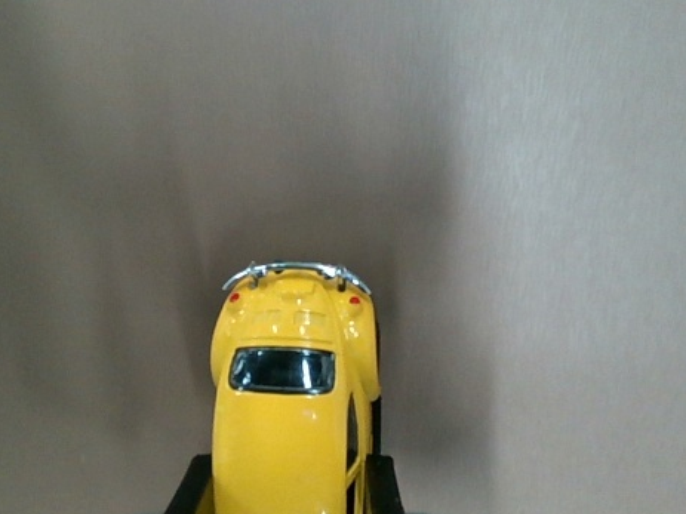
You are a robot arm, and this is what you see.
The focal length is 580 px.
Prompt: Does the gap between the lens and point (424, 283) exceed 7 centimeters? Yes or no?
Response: yes

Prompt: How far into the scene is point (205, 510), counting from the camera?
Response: The camera is separated from point (205, 510) by 13.7 centimeters.

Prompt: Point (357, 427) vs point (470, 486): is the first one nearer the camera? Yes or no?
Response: yes

